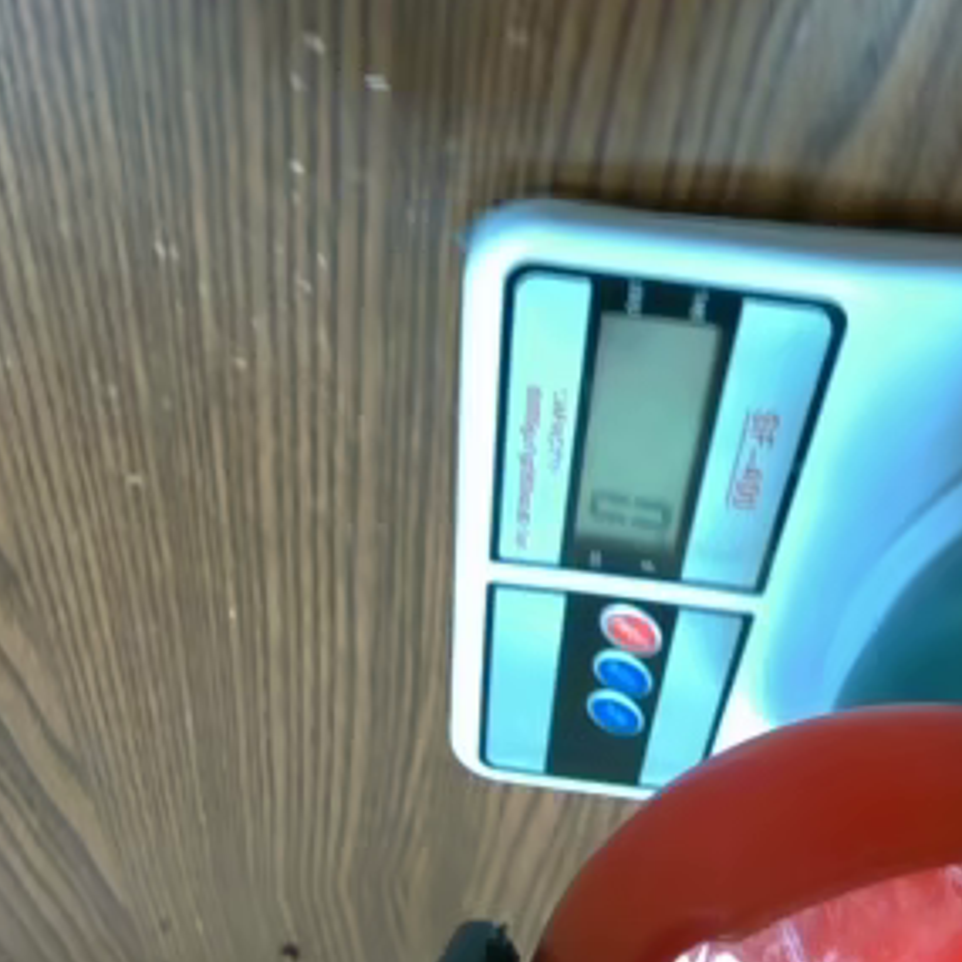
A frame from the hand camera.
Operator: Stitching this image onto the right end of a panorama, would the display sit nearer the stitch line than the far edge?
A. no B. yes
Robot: A. no
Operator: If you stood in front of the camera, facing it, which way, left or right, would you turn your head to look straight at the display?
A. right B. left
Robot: B. left
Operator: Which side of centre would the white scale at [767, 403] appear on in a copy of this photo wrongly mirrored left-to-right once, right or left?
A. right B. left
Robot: B. left
